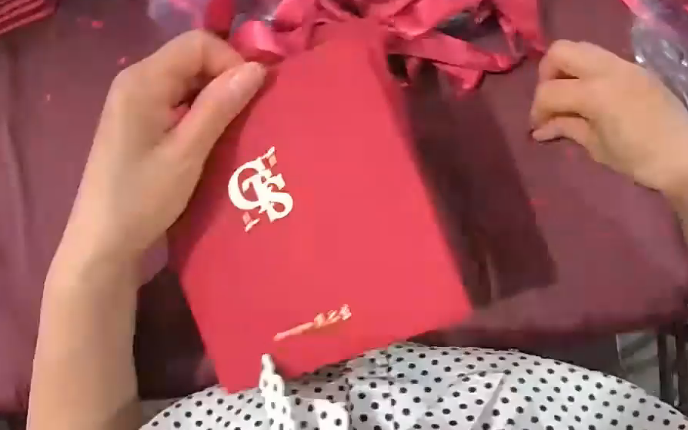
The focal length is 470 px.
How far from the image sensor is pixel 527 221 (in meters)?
0.305

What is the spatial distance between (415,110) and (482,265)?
11.6cm

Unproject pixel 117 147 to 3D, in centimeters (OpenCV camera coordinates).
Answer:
(-9.7, -3.1, 18.4)

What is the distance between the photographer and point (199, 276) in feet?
0.758

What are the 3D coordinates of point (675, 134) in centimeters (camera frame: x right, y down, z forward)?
(18.4, -5.3, 21.7)

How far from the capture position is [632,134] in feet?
0.755

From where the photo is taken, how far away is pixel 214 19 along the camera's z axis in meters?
0.254

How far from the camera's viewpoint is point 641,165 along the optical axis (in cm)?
23.2

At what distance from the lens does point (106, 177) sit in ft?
0.603

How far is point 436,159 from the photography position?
31.3 centimetres

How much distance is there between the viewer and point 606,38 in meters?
0.353

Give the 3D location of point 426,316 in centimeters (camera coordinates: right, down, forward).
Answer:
(3.5, 4.4, 19.8)

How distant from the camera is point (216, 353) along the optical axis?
0.779 ft
